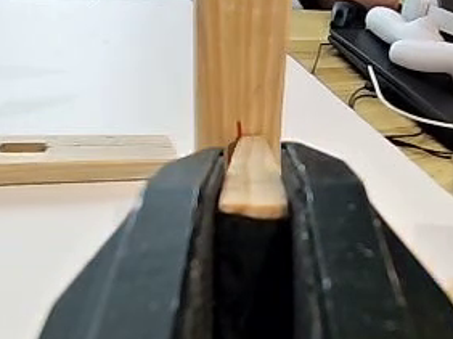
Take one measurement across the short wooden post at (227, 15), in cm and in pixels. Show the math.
True size ≈ 2.2 cm
Endpoints: (194, 13), (287, 20)
Apparent size = √((287 − 194)² + (20 − 13)²) = 93 px
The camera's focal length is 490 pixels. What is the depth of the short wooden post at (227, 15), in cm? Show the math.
Depth = focal length × true size / apparent size = 490 × 2.2 / 93 = 11.6 cm
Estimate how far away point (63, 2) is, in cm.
60.6
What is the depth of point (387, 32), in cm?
67.5
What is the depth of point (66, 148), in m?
0.353
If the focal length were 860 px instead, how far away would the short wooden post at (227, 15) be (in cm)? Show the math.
Depth = focal length × true size / apparent size = 860 × 2.2 / 93 = 20.3 cm
